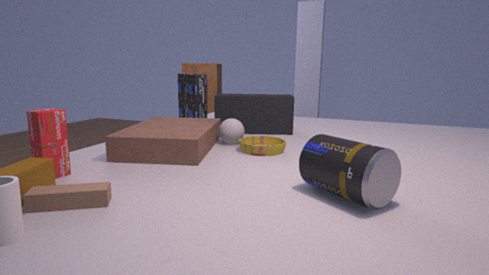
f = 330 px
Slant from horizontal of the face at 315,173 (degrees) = 80 deg
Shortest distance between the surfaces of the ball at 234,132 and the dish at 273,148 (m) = 0.013 m
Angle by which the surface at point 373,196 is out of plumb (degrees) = 0 deg
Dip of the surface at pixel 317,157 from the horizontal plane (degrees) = 67 deg
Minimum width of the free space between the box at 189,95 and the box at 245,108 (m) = 0.026 m
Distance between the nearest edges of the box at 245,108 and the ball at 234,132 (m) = 0.083 m
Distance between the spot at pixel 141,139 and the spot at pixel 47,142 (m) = 0.138 m
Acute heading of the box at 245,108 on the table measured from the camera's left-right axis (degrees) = 2 deg
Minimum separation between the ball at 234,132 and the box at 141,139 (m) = 0.007 m
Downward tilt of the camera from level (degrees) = 12 deg
